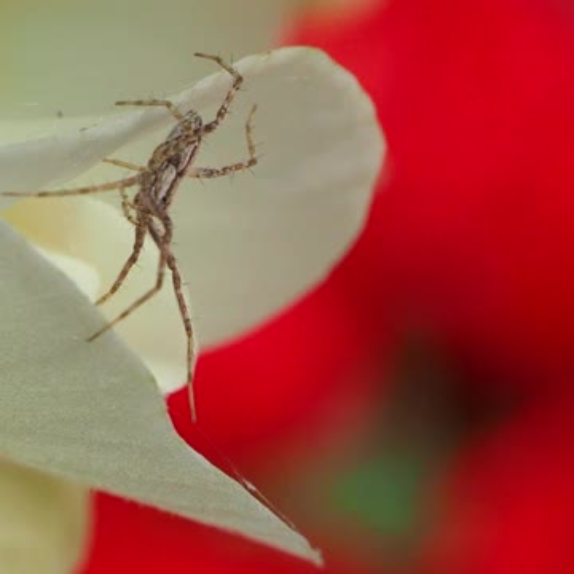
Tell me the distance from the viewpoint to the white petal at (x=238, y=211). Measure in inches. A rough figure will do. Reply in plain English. The camera is separated from the white petal at (x=238, y=211) by 5 in.
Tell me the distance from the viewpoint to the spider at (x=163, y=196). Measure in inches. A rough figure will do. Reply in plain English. The camera is separated from the spider at (x=163, y=196) by 5 in.
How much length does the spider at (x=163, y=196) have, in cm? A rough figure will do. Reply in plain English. At its longest, the spider at (x=163, y=196) measures roughly 2 cm.
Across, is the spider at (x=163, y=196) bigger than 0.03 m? no
